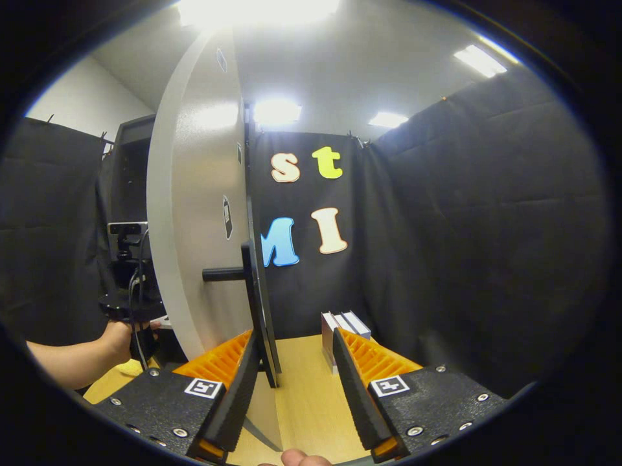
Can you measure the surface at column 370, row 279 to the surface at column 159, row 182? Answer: Somewhere around 117.6 centimeters.
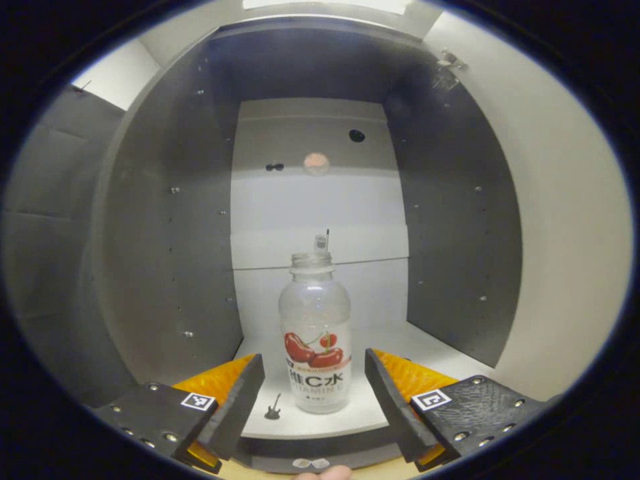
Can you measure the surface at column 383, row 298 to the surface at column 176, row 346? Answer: Somewhere around 37.0 centimeters.
